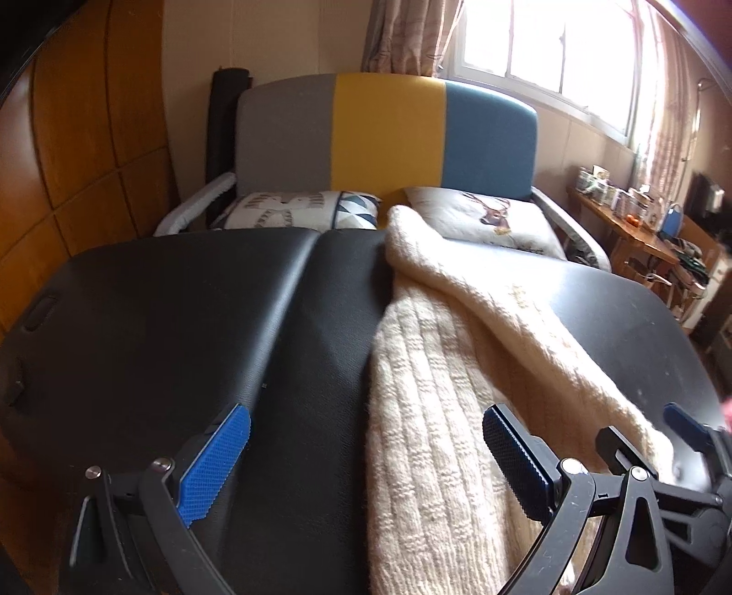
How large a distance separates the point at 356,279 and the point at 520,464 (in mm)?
332

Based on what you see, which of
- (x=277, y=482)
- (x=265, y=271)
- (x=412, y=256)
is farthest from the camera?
(x=265, y=271)

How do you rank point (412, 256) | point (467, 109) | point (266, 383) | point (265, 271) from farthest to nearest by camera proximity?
point (467, 109), point (265, 271), point (412, 256), point (266, 383)

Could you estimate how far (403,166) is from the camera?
0.836 meters

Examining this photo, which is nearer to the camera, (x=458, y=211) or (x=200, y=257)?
(x=200, y=257)

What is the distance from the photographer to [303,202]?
0.765 m

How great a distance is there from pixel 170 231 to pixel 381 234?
561 millimetres

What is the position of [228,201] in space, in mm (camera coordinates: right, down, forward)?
(-523, -455, 914)

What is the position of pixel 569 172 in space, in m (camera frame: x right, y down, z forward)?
(1.009, -0.733, 0.974)

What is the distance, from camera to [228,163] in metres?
0.864

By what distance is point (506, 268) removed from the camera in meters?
0.406

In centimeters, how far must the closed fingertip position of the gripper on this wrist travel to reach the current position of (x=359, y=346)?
17.2

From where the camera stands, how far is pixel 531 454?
74mm

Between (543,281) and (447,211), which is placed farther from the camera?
(447,211)

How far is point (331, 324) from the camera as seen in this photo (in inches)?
12.78

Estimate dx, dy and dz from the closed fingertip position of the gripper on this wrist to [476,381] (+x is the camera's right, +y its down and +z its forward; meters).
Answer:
(0.093, 0.015, 0.088)

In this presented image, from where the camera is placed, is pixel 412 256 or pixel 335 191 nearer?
pixel 412 256

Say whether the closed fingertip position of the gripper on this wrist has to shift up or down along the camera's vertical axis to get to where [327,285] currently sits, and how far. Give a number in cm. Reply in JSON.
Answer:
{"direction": "up", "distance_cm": 8.2}

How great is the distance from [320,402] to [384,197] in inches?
32.52

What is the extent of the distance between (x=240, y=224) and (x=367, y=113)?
543 millimetres

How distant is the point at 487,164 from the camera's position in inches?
31.68

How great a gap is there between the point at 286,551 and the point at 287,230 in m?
0.489

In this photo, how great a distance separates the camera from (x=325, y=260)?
42.0 cm

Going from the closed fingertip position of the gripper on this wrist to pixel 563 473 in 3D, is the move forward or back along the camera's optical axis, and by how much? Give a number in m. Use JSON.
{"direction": "back", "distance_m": 0.070}

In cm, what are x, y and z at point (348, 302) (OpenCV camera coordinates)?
(-2.1, -2.2, 35.1)

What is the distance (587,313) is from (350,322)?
1.269 ft

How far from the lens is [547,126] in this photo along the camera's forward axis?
0.854m
